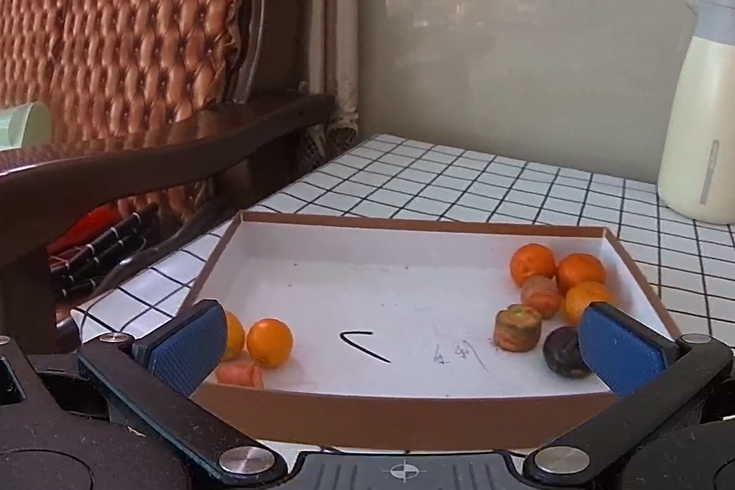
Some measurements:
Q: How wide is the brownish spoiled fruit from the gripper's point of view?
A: My estimate is 0.035 metres.
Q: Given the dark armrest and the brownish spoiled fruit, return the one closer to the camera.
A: The brownish spoiled fruit is closer.
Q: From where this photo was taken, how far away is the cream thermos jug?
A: Maybe 0.546 metres.
